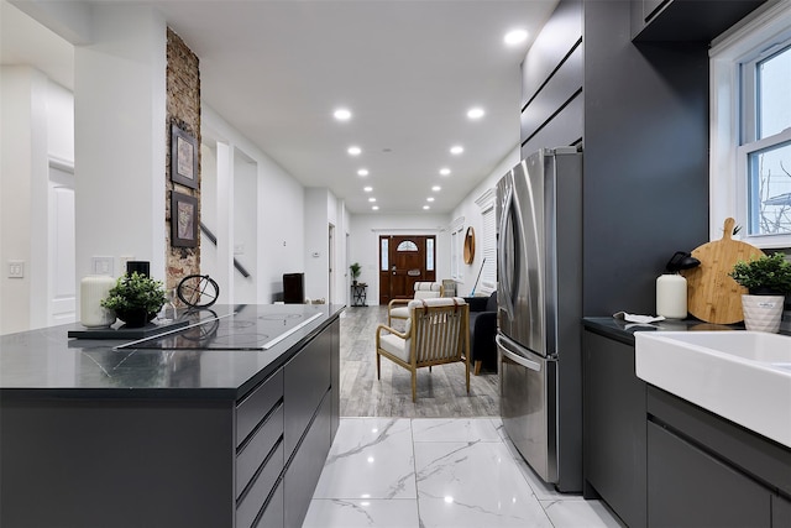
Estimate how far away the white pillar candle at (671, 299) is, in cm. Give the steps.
Opposite edges: (671, 273), (671, 319)
True span ≈ 20.8 cm
Span in pixels = 319 − 273 = 46 px
Focal length ≈ 380 px
Depth = focal length × true span ÷ span in pixels = 380 × 20.8 ÷ 46 = 171.8 cm
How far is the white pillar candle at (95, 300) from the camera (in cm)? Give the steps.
Opposite edges: (97, 275), (97, 327)
True span ≈ 20.6 cm
Span in pixels = 327 − 275 = 52 px
Depth = focal length × true span ÷ span in pixels = 380 × 20.6 ÷ 52 = 150.5 cm
